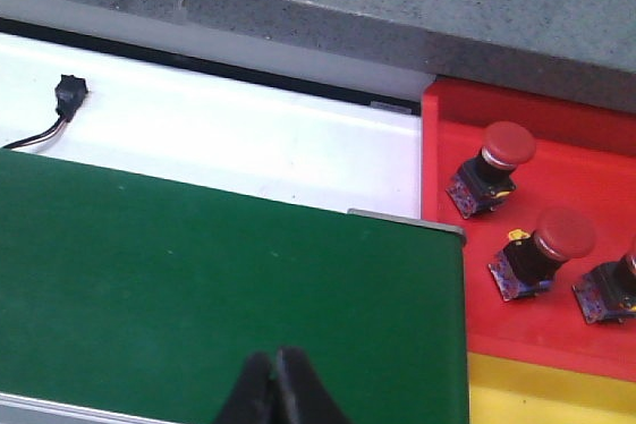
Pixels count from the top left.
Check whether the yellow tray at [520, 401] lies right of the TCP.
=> Yes.
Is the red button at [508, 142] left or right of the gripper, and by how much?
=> Right by 162 millimeters.
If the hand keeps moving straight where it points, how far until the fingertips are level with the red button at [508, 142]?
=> 297 millimeters.
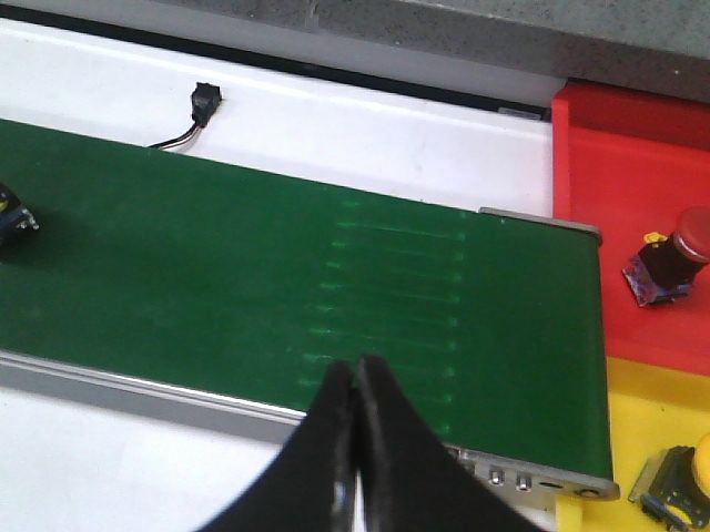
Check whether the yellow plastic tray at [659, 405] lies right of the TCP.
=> Yes.
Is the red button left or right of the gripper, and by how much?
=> Right by 210 millimeters.
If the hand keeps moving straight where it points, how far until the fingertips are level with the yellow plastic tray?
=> 205 millimeters.
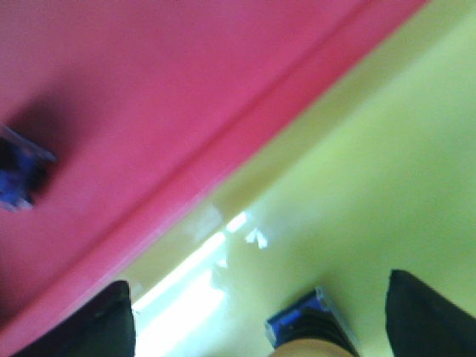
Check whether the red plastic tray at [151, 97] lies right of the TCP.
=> No.
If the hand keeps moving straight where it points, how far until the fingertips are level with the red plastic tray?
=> 114 millimeters.
